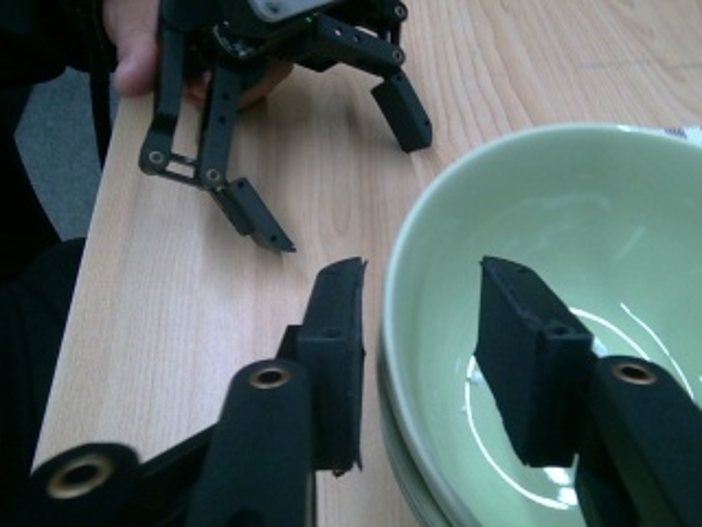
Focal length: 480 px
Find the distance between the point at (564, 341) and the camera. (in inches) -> 2.8 inches
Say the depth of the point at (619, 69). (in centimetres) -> 30.3 centimetres
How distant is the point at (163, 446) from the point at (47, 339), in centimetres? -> 15.5 centimetres
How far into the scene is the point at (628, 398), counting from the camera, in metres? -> 0.061 metres
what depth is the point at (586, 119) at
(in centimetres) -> 27.9 centimetres
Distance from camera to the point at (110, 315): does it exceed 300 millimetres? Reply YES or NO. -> NO
